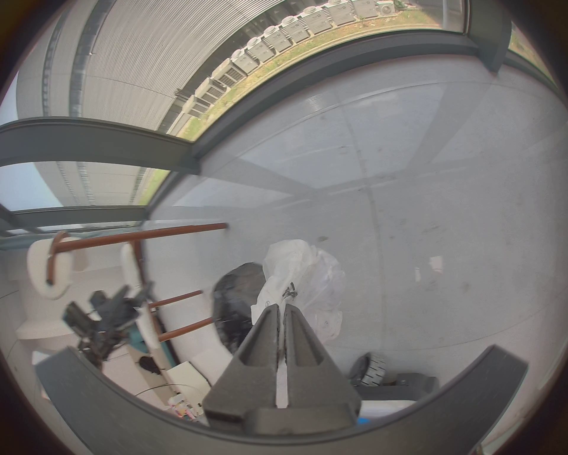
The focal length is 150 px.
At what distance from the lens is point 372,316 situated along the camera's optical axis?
38.9cm

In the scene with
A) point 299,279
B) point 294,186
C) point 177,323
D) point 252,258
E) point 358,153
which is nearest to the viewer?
point 299,279

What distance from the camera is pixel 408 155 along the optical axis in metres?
0.313

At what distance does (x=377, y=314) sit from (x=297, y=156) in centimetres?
56.2

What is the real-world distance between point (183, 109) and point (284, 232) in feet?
2.257

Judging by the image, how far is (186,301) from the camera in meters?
1.114

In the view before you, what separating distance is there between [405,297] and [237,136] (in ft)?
2.853

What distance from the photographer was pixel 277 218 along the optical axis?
0.546 metres

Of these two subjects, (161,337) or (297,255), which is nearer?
(297,255)

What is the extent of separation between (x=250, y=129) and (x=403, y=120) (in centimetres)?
56.9

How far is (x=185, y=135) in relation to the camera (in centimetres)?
66.5

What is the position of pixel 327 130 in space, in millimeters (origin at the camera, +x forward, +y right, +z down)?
(423, 142, -307)

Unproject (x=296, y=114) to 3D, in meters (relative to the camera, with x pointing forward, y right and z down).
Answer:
(0.471, 0.051, -0.402)

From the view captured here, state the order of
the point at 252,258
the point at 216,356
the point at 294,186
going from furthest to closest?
the point at 216,356 > the point at 252,258 > the point at 294,186

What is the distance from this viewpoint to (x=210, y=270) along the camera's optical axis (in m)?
0.819

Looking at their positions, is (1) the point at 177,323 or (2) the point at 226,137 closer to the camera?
(2) the point at 226,137

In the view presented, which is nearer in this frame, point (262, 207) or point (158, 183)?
point (262, 207)

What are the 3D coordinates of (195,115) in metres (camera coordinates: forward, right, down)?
(0.554, -0.401, -0.516)

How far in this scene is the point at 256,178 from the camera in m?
0.583

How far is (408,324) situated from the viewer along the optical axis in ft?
1.078

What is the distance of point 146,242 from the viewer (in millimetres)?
1792

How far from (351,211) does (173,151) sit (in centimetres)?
87.3

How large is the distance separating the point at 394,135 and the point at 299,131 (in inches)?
11.78
